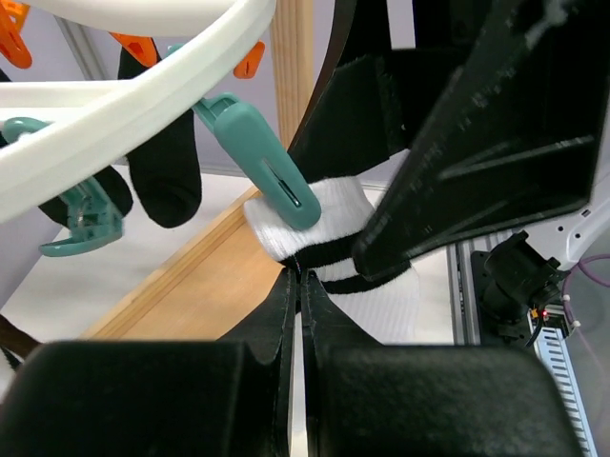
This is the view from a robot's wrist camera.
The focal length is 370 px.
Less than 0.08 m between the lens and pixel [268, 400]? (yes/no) Yes.
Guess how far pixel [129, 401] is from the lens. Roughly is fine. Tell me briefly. Around 0.03 m.
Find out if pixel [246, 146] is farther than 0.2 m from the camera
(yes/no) No.
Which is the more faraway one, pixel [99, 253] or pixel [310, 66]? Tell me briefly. Pixel [99, 253] is more distant.
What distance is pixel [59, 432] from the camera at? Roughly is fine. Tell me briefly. The depth is 0.03 m.
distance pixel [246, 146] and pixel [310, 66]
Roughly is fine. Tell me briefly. 0.36 m or so.
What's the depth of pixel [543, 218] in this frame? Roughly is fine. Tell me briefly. 0.12 m or so.
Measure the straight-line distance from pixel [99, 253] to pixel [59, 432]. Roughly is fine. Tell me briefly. Estimated: 0.71 m.
